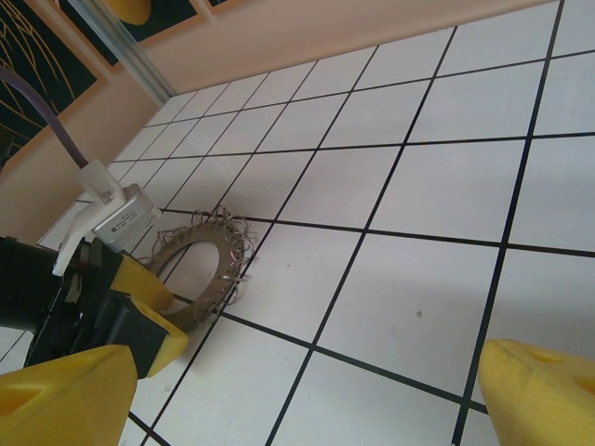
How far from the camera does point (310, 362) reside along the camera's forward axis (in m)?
0.25

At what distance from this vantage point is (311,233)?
32.2 cm

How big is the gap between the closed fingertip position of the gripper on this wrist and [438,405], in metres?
0.14

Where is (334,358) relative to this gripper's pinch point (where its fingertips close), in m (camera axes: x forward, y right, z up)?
(0.146, 0.022, -0.051)

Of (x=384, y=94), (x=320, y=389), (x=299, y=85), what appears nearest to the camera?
(x=320, y=389)

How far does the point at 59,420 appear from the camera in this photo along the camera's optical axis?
2.64 inches

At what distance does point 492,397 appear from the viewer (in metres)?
0.09

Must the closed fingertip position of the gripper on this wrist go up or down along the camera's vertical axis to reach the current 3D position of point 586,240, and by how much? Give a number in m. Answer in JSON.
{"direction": "up", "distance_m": 0.027}

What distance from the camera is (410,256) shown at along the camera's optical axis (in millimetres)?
260

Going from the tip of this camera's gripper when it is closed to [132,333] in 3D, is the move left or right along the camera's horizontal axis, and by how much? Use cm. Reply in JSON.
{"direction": "left", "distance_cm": 10.9}

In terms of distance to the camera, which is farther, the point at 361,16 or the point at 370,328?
the point at 361,16

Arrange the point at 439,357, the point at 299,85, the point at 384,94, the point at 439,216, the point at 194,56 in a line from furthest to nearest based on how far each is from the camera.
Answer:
1. the point at 194,56
2. the point at 299,85
3. the point at 384,94
4. the point at 439,216
5. the point at 439,357

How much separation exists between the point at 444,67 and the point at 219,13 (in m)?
0.42

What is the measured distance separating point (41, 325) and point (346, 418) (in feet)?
0.67

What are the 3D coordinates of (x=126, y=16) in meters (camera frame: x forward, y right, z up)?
(0.727, -0.341, 0.421)

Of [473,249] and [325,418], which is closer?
[325,418]

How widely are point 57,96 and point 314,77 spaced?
1.730 feet

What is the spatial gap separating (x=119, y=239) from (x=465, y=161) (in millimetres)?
265

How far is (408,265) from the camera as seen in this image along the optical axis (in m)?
0.26

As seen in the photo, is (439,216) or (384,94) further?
(384,94)

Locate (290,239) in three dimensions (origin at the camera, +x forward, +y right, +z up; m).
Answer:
(0.331, -0.006, -0.011)

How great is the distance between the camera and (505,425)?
0.08m

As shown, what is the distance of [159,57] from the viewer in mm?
783

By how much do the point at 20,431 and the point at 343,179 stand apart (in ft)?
1.02

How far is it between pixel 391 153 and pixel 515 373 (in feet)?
0.92

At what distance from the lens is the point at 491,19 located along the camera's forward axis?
0.40 meters

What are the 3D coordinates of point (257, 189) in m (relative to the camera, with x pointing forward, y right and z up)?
(0.409, -0.045, 0.042)
